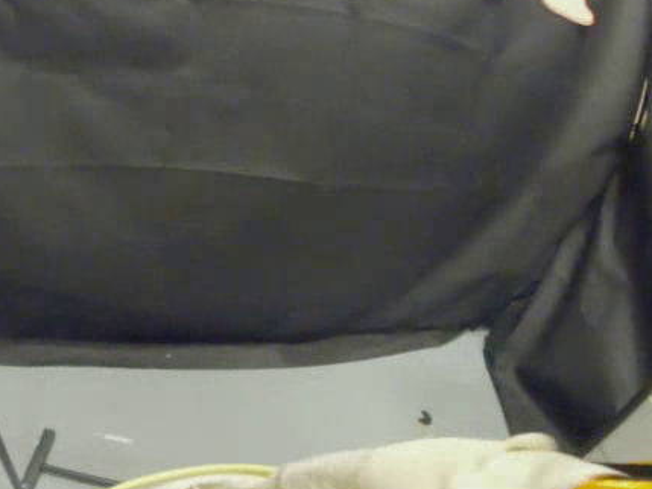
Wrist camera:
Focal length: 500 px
The surface at (x=269, y=312): more than 0.5 metres from the lens or not?
A: No
B: Yes
B
Give me the range from the camera to the surface at (x=268, y=14).
A: 0.184 metres
B: 0.362 metres
C: 0.713 metres
D: 1.404 metres
C
Okay, how far behind the surface at (x=134, y=23) does the surface at (x=101, y=439) sit?
A: 0.162 metres
B: 0.244 metres
C: 0.367 metres
A
